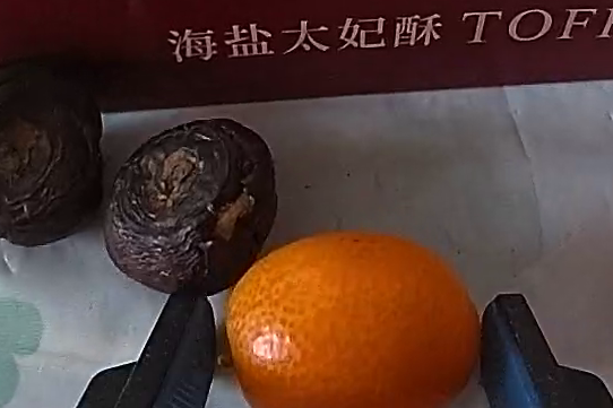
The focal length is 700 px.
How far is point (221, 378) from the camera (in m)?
0.121
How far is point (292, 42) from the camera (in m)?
0.143
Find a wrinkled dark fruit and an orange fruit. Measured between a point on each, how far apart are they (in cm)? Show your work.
Wrinkled dark fruit: pixel (192, 206), depth ≈ 11.8 cm
Orange fruit: pixel (350, 332), depth ≈ 9.7 cm
Difference across the image ≈ 3.1 cm
Depth difference = 11.8 - 9.7 = 2.1 cm
Straight-line distance = √(difference across the image² + depth difference²) = √(3.1² + 2.1²) = 3.7 cm
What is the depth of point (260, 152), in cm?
12.5
